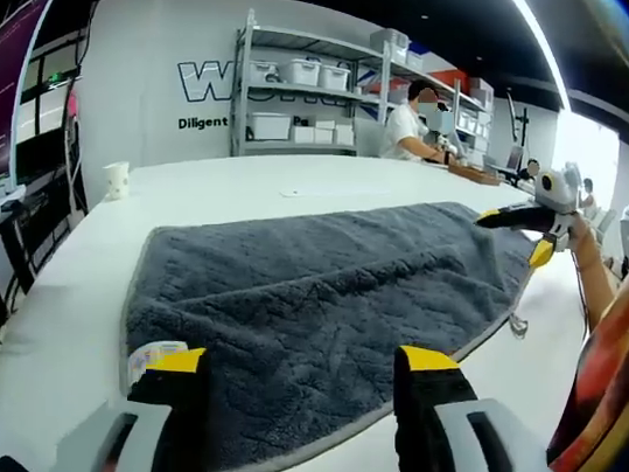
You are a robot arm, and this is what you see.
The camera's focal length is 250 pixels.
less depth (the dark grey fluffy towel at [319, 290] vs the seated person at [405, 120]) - The dark grey fluffy towel
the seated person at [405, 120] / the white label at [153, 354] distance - 181 cm
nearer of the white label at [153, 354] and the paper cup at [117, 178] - The white label
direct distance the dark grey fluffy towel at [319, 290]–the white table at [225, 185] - 45 cm
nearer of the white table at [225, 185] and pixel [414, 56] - The white table at [225, 185]
